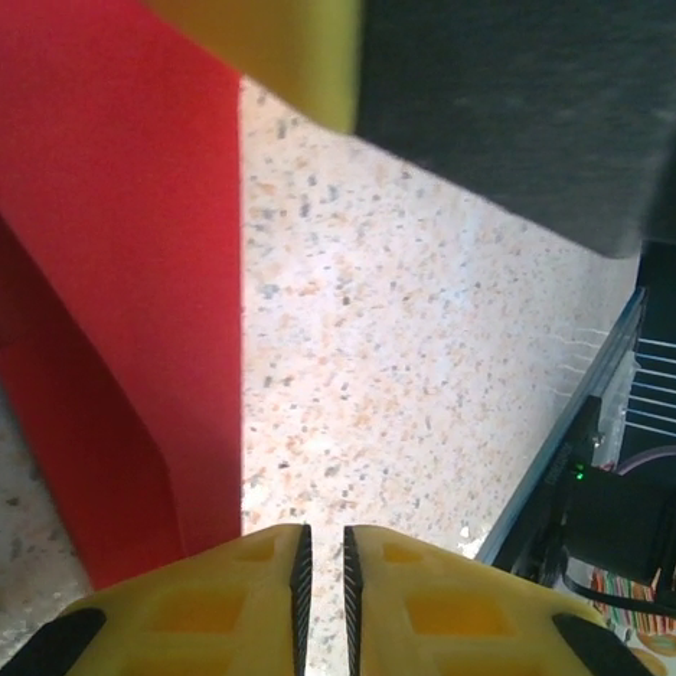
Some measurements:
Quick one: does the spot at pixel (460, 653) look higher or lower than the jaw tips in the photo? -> lower
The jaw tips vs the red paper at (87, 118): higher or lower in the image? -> lower
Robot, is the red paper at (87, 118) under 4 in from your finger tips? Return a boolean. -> true
